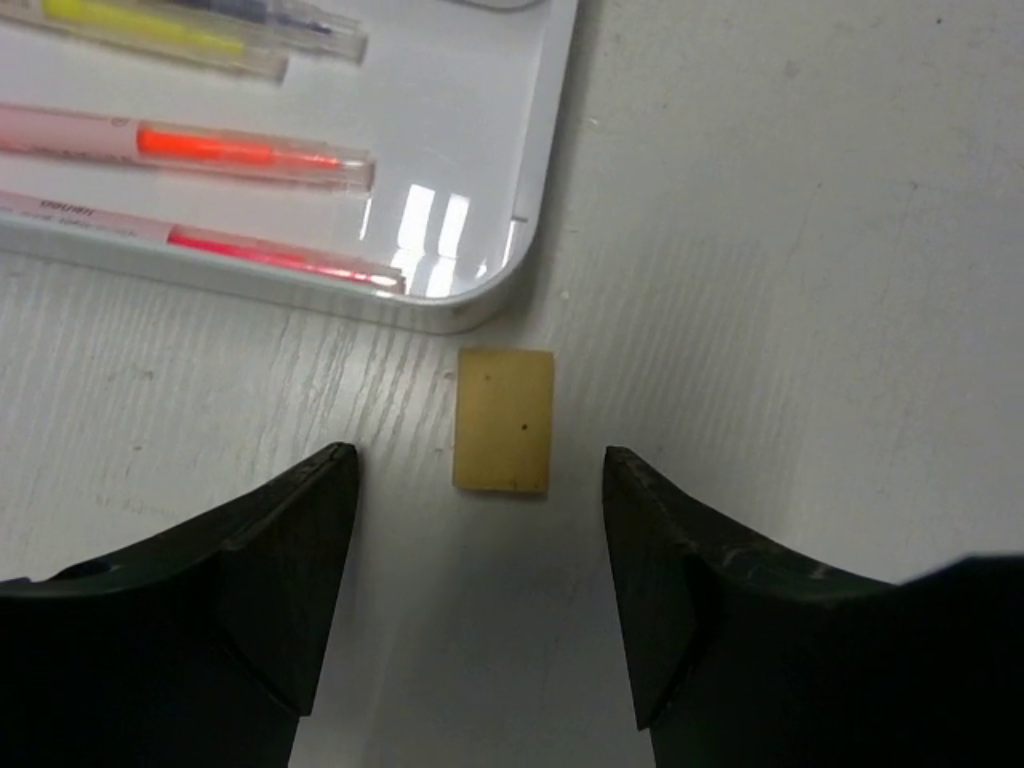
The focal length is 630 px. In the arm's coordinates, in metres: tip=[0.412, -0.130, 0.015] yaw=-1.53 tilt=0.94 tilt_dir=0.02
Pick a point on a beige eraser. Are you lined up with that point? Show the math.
Beige eraser: pixel (504, 421)
Where the gripper would land, going straight down: (477, 460)
Error right in the picture ≈ 0.006 m
Error up in the picture ≈ 0.010 m
Picture right, in the arm's axes = (cos(yaw), sin(yaw)) = (cos(-1.53), sin(-1.53)) = (0.041, -0.999)
Picture up, in the arm's axes = (-sin(yaw), cos(yaw)) = (0.999, 0.041)
Move = error right × picture right + error up × picture up = 0.006 × (0.041, -0.999) + 0.010 × (0.999, 0.041) = (0.010, -0.006) m
New position = tip + move = (0.412, -0.130) + (0.010, -0.006) = (0.422, -0.136) m
Distance to move = √(0.010² + (-0.006)²) = 0.012 m
Lined up (within 0.02 m)? 0.012 < 0.02, so yes
